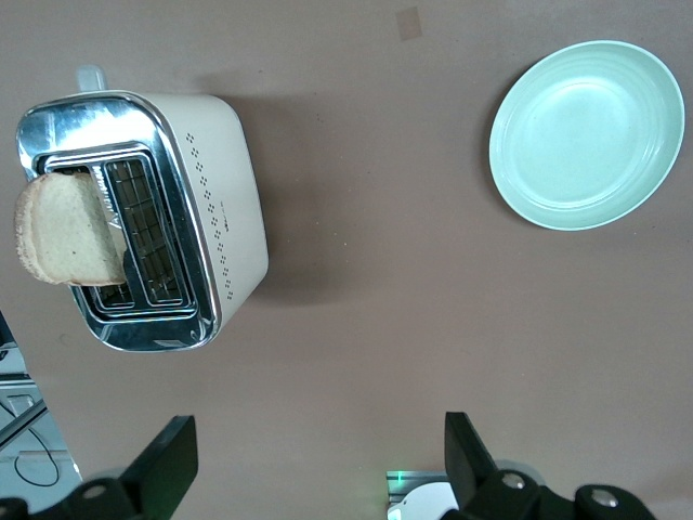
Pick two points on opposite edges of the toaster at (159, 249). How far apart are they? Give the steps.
Physical size ~ 24.4 cm
Edges: (116, 91), (187, 348)
Apparent size = sqrt((187 - 116)**2 + (348 - 91)**2) = 267 px
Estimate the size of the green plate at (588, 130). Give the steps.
Physical size ~ 19.8 cm
Edges: (529, 69), (644, 199)
Apparent size = sqrt((644 - 529)**2 + (199 - 69)**2) = 174 px
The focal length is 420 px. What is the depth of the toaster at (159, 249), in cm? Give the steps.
Depth = focal length * physical size / apparent size = 420 * 24.4 / 267 = 38.4 cm
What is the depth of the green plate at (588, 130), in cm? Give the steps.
Depth = focal length * physical size / apparent size = 420 * 19.8 / 174 = 47.8 cm
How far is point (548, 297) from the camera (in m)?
0.549
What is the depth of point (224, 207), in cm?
43.3
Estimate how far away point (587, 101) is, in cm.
45.9
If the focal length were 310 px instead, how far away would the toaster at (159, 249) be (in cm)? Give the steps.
Depth = focal length * physical size / apparent size = 310 * 24.4 / 267 = 28.3 cm
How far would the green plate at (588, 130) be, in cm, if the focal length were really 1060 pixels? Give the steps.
Depth = focal length * physical size / apparent size = 1060 * 19.8 / 174 = 120.6 cm
